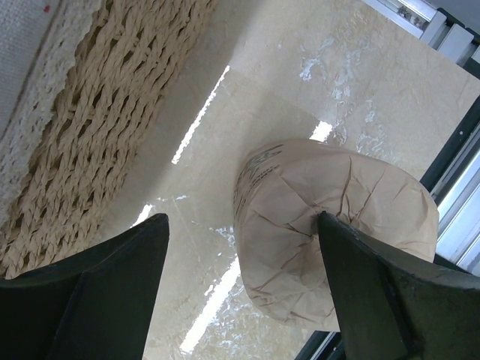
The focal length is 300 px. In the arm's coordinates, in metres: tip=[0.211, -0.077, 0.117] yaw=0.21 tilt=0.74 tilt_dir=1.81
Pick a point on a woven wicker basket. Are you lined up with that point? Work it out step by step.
Woven wicker basket: pixel (130, 56)
Where the gripper would land if it went straight down: (243, 219)
Offset right in the image: about -0.058 m
Offset up in the image: about 0.083 m
Image right, in the arm's axes = (cos(yaw), sin(yaw)) = (cos(0.21), sin(0.21)) = (0.978, 0.208)
Image up, in the arm's axes = (-sin(yaw), cos(yaw)) = (-0.208, 0.978)
Move = offset right * image right + offset up * image up = -0.058 * (0.978, 0.208) + 0.083 * (-0.208, 0.978) = (-0.074, 0.069) m
New position = tip + move = (0.211, -0.077) + (-0.074, 0.069) = (0.137, -0.008) m
Length of the move = sqrt((-0.074)^2 + 0.069^2) = 0.101 m
Lined up (within 0.02 m)? 0.101 >= 0.02, so no
